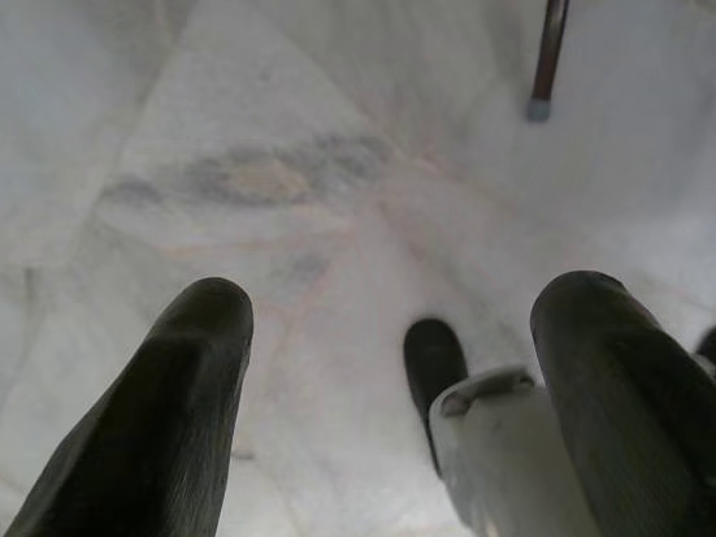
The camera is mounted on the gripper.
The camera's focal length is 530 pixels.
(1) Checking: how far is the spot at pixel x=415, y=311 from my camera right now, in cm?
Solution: 61.2 cm
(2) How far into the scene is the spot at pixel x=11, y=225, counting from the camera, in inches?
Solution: 27.0 in
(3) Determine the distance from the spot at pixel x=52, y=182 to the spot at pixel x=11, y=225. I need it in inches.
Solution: 3.2 in
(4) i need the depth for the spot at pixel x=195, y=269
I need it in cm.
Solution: 64.6 cm
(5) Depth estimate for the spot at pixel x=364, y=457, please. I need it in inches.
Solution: 24.2 in
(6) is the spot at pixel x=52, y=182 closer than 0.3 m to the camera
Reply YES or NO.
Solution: NO
